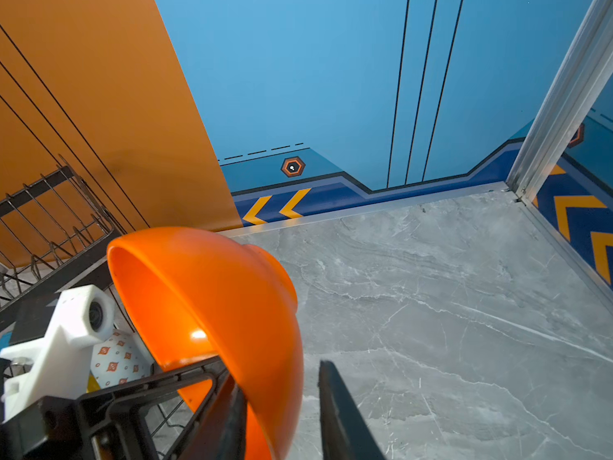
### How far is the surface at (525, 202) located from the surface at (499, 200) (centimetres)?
5.8 cm.

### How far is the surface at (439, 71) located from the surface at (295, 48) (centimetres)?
22.8 cm.

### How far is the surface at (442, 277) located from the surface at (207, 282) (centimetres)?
46.9 cm.

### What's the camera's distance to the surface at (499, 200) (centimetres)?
56.6 cm.

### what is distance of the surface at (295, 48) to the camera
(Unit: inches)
15.3 in.

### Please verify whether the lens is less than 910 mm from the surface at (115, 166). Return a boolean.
True

